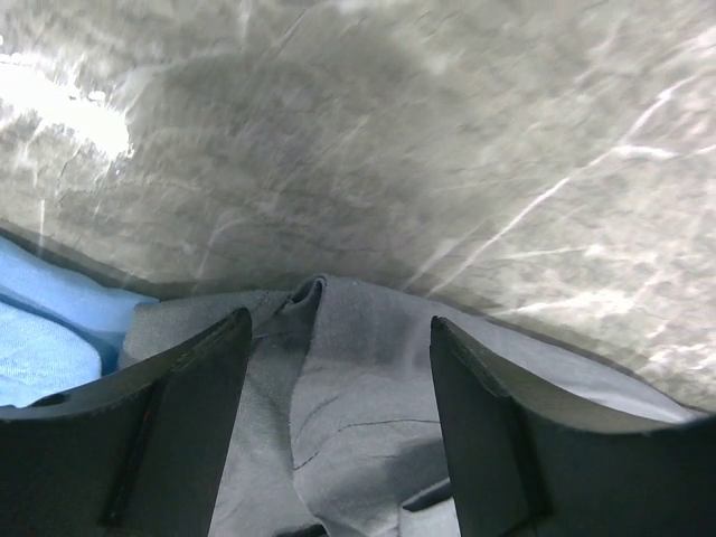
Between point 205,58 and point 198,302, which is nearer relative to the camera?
point 205,58

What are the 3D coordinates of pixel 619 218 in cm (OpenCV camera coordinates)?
(11.1, -2.2, 18.4)

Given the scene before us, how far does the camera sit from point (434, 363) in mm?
141

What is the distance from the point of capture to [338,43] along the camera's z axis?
4.86 inches

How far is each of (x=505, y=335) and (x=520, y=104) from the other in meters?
0.099

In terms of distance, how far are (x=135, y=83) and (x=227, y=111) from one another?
0.024 meters

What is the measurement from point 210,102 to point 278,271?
0.059 metres

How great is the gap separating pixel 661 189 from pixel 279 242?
159 mm

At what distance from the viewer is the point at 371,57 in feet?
0.419

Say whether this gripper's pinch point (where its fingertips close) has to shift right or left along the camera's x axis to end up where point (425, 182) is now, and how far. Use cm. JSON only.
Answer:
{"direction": "right", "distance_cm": 3.0}

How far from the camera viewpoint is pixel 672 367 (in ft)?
0.823

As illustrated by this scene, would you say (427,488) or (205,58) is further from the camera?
(427,488)

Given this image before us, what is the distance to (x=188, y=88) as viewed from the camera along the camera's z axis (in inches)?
4.72

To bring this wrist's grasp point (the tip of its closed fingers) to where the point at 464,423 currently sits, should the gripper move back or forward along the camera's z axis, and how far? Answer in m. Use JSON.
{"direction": "back", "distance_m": 0.046}

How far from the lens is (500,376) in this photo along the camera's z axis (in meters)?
0.092

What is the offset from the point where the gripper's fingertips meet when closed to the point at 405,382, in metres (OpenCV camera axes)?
(0.026, 0.028, 0.033)

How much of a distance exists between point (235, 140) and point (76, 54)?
0.143ft

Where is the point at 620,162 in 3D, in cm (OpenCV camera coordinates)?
(10.3, -4.2, 16.9)

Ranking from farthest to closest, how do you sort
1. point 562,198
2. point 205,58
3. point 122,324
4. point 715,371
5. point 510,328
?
point 715,371 > point 510,328 > point 562,198 > point 122,324 > point 205,58

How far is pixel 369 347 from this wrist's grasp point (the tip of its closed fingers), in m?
0.024

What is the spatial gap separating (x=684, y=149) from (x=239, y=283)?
0.181 meters

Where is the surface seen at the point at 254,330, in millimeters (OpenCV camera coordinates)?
(-37, 21, 158)

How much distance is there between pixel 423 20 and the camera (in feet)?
0.413

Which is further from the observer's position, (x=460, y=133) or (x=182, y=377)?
(x=460, y=133)

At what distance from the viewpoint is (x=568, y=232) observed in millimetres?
181

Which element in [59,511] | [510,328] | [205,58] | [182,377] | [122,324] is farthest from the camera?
[510,328]

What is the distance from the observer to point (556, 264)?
18.8 cm
